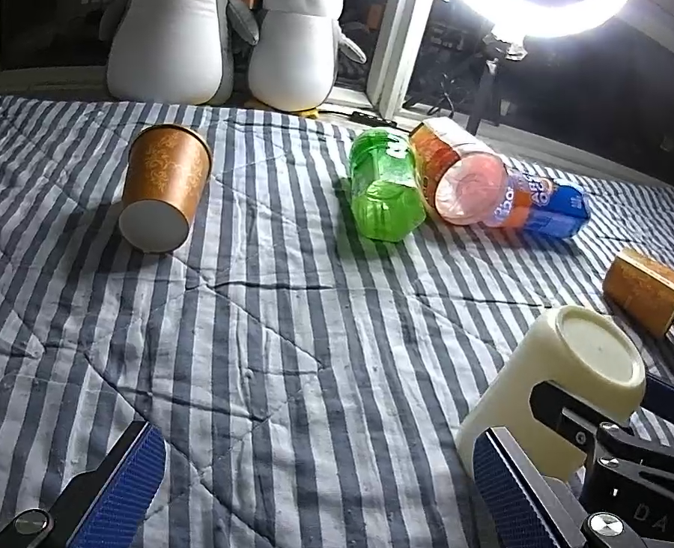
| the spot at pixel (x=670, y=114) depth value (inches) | 31.7 |
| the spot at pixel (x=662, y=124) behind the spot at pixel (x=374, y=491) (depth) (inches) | 23.7 |
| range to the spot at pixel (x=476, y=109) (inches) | 25.2 |
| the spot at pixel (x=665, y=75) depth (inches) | 29.2 |
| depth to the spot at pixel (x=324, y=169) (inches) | 19.7 |
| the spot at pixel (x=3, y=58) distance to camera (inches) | 23.2 |
